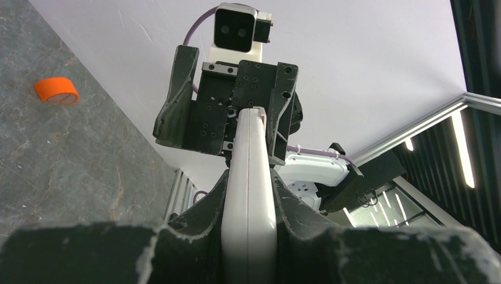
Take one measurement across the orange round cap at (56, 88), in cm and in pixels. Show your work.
True size ≈ 4.5 cm
Opposite edges: (55, 102), (58, 77)
Apparent size = √((58 − 55)² + (102 − 77)²) = 25 px
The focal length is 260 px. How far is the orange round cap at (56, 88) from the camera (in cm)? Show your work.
Depth = focal length × true size ÷ apparent size = 260 × 4.5 ÷ 25 = 46.8 cm
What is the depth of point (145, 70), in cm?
67.7
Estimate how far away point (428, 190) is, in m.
4.171
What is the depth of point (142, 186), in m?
0.572
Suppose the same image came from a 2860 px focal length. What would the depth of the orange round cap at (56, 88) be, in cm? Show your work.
Depth = focal length × true size ÷ apparent size = 2860 × 4.5 ÷ 25 = 514.8 cm
